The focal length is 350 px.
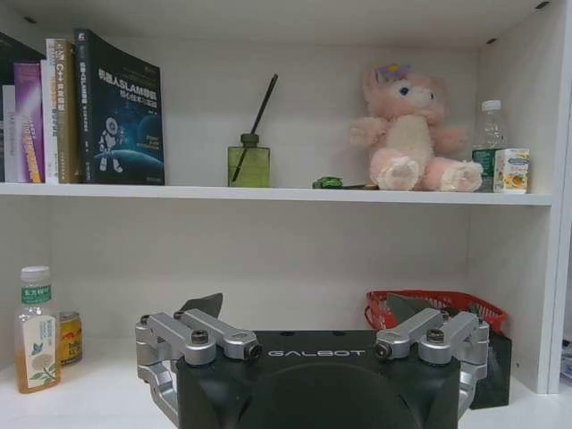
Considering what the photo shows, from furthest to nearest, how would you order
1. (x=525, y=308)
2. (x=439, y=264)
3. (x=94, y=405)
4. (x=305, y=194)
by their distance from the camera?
(x=439, y=264) → (x=525, y=308) → (x=94, y=405) → (x=305, y=194)

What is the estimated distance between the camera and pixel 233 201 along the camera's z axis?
54.5 cm

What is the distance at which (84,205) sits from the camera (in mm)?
774

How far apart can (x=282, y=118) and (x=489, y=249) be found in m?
0.52

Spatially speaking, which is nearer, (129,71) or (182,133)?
(129,71)

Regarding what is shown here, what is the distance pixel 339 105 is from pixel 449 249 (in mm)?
419

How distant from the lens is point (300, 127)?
0.78 meters

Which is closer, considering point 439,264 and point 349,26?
point 349,26

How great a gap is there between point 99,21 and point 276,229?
0.55 metres

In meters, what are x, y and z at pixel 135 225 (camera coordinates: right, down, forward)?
(-0.337, 0.014, 0.783)

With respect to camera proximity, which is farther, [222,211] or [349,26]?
[222,211]

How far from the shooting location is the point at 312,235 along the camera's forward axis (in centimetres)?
80.1

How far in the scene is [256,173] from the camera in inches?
29.49

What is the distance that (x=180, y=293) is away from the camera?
79.9 cm

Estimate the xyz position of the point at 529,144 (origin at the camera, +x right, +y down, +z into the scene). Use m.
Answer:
(0.435, -0.135, 0.627)

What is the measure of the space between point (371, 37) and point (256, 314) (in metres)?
0.65

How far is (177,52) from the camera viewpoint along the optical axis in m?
0.75

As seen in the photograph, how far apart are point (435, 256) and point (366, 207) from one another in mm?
202

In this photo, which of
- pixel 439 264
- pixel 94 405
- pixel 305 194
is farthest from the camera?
pixel 439 264

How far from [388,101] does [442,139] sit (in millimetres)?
134

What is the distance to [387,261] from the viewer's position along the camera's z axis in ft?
2.67

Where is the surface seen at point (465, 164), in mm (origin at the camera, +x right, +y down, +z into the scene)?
(306, -94, 603)

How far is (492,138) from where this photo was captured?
66.0 cm
